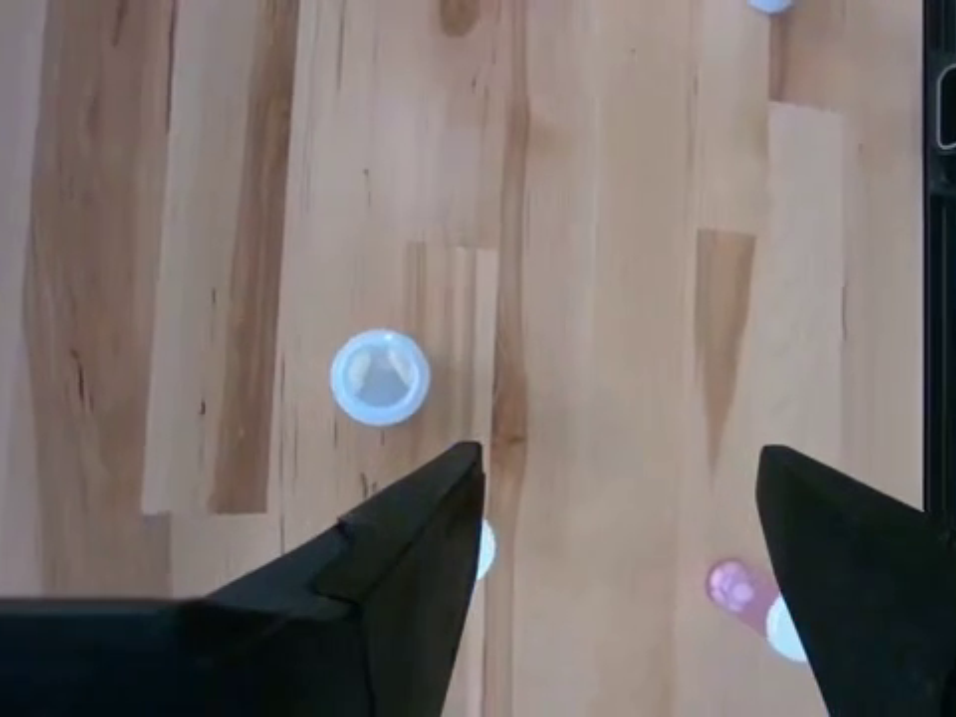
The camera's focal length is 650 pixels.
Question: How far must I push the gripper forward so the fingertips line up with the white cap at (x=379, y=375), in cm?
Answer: 9.7 centimetres

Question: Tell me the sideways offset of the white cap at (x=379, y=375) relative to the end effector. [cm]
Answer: Left: 7.3 centimetres

